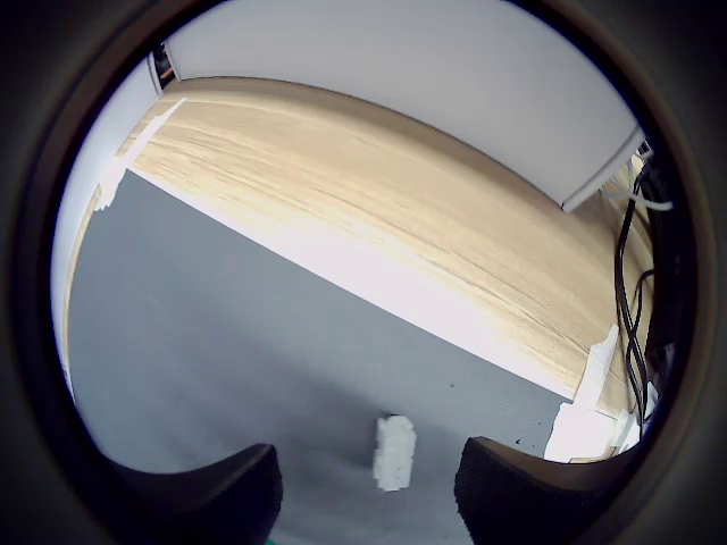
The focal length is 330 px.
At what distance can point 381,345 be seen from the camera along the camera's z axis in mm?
120

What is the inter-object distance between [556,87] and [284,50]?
0.474ft

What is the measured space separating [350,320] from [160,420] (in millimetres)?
114

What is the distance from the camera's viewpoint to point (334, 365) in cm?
11.8

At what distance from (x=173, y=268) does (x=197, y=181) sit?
1.94 inches

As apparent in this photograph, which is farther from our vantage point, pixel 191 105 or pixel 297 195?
pixel 191 105

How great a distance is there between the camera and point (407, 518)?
0.323 feet

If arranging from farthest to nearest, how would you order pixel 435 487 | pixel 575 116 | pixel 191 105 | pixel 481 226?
pixel 191 105
pixel 481 226
pixel 435 487
pixel 575 116

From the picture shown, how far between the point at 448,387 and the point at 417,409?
1.5cm

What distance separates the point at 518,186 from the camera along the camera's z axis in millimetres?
142

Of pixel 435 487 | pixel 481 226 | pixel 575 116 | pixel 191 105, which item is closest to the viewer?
pixel 575 116

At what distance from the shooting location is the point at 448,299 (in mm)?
126

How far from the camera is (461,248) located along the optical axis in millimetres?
131

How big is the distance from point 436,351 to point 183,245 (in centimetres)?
12.4

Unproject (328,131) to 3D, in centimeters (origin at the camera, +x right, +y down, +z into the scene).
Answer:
(-1.9, -7.7, 14.6)

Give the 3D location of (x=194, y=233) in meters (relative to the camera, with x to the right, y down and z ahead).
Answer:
(-0.082, -0.023, 0.130)

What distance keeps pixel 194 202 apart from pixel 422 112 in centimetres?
12.5

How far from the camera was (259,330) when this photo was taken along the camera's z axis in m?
0.120

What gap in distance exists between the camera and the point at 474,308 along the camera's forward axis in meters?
0.125

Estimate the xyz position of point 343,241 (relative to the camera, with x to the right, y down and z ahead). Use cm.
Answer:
(-0.9, -1.6, 13.1)

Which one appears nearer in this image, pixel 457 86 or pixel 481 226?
pixel 457 86

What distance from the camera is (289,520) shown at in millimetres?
96

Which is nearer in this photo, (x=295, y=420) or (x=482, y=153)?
(x=295, y=420)
